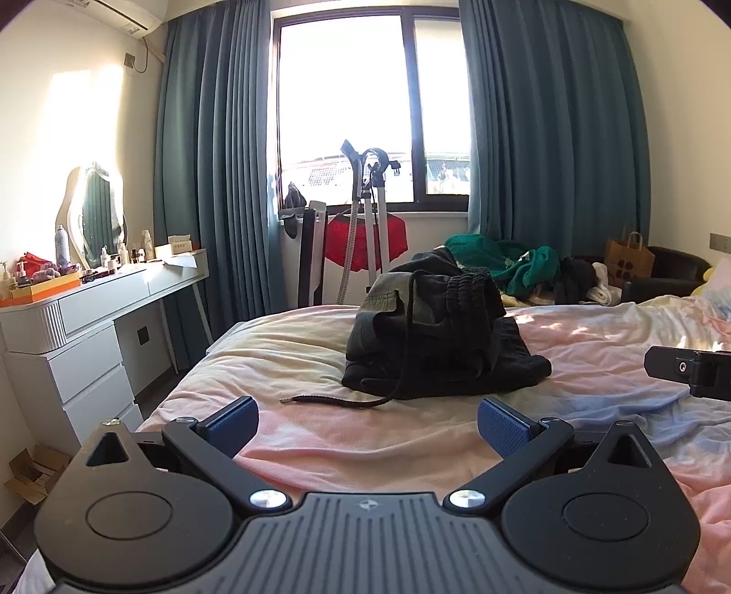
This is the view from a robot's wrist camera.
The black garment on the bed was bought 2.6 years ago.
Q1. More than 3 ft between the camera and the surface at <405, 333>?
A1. no

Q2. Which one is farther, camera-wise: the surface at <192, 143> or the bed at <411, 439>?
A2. the surface at <192, 143>

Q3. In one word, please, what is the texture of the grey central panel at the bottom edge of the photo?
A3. Ribbed

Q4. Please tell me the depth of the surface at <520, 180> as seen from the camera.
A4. 5.4 ft

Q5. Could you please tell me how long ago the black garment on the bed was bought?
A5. 2.6 years ago

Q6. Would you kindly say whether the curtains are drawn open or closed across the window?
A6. The curtains are drawn open.

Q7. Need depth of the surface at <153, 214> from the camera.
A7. 5.7 ft

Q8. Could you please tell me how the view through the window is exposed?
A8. Overexposed and very bright

